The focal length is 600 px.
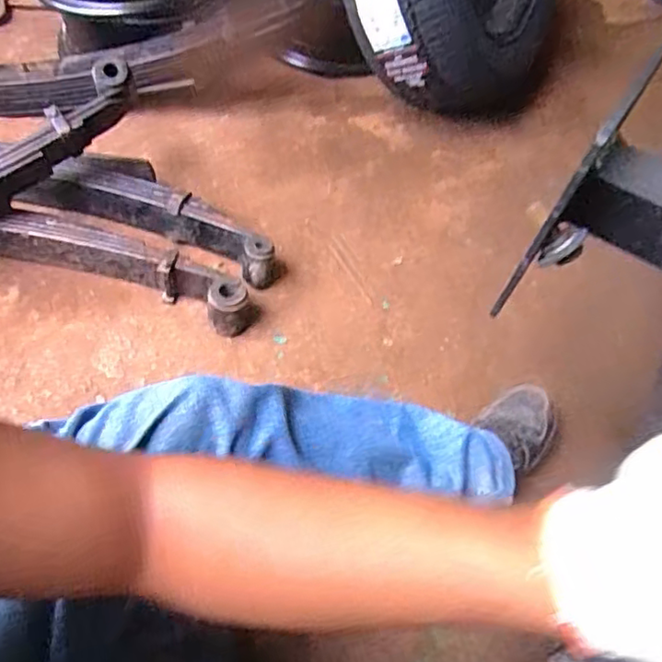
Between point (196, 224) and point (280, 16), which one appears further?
point (280, 16)

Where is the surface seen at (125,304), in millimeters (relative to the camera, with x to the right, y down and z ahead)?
(-342, -45, 956)

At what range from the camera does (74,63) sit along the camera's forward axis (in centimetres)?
112.8

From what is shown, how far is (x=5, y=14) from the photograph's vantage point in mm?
1332

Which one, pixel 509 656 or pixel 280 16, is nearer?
pixel 509 656

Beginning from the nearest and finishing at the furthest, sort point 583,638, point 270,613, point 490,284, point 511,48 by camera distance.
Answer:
point 583,638
point 270,613
point 490,284
point 511,48

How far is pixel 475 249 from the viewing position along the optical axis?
1163 millimetres

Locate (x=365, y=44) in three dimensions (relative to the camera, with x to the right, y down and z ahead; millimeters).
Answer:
(61, -551, 1166)

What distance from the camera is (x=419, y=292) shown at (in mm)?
1091

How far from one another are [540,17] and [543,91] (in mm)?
165

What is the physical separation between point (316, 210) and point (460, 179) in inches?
13.09

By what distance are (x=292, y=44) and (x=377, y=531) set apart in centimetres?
131.9

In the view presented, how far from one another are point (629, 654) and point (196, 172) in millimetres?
1106

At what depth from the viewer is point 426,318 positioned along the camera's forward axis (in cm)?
106.2

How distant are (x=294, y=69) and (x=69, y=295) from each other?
770 mm

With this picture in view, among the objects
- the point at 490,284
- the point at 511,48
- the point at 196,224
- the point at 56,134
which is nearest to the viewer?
the point at 56,134

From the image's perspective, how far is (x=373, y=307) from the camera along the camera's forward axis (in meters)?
1.050

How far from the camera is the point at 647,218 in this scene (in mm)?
451

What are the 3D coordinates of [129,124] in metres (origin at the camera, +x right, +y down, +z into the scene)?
(-0.406, -0.414, 1.154)

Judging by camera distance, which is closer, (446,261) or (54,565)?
(54,565)

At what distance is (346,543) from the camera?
0.920ft

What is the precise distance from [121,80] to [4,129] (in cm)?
41.7

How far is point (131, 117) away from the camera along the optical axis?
1164 mm
